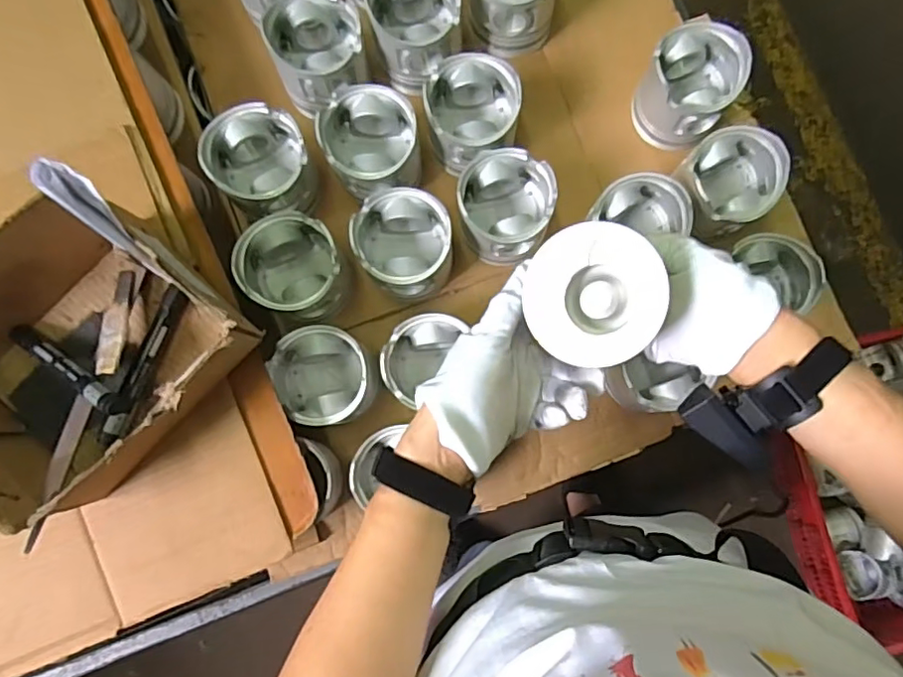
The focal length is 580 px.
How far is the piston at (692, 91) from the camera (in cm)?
60.0
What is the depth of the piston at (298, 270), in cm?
56.4
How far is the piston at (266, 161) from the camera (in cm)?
56.6
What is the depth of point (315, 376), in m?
0.53
